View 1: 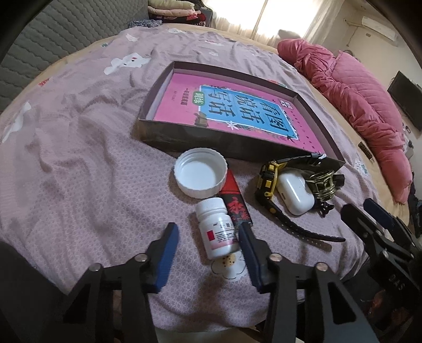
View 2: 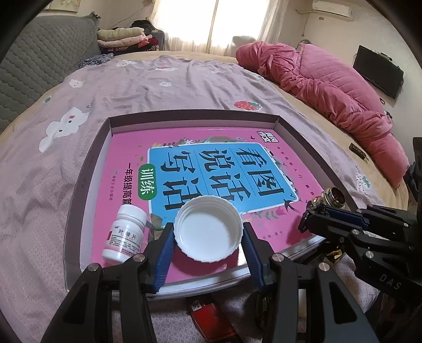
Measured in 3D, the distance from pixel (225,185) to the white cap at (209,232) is 69 millimeters.
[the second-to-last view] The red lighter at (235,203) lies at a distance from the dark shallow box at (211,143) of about 66 millimeters.
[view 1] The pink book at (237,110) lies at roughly 231 millimeters from the camera.
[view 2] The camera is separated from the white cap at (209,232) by 116 millimeters.
